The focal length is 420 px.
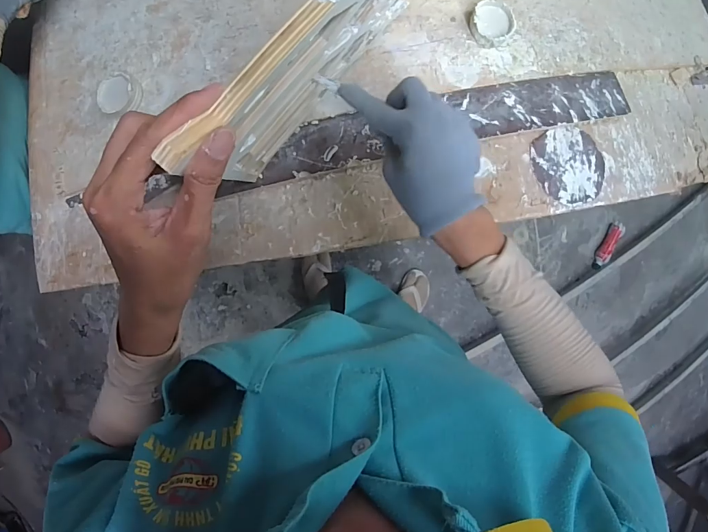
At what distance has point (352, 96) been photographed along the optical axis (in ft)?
1.164

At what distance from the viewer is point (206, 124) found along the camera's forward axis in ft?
0.681

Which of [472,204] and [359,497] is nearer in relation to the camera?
[359,497]

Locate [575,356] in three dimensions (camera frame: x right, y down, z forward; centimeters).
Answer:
(20.4, 8.5, 34.3)

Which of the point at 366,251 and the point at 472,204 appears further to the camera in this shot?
the point at 366,251

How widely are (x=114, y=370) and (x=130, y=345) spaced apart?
35 mm

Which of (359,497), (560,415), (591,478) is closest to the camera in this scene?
(359,497)

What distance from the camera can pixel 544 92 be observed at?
50.9 cm

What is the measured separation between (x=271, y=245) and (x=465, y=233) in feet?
0.869

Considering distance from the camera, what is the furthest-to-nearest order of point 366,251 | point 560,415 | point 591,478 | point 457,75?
point 366,251 → point 457,75 → point 560,415 → point 591,478

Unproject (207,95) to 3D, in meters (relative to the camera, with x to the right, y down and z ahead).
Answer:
(-0.078, -0.091, 0.203)

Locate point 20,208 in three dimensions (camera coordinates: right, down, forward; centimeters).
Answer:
(-58.5, -9.1, 56.7)

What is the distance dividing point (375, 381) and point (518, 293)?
0.511 feet

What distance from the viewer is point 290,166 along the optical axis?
52.0cm

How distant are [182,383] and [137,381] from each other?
39mm

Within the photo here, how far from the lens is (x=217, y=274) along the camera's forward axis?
138.8cm

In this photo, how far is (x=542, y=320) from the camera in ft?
1.124

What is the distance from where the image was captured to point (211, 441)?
8.81 inches

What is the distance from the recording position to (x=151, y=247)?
0.205m

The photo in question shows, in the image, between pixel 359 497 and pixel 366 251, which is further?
pixel 366 251

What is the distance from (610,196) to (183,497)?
0.589 m

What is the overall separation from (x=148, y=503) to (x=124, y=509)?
0.015 metres

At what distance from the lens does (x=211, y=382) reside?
0.241 m
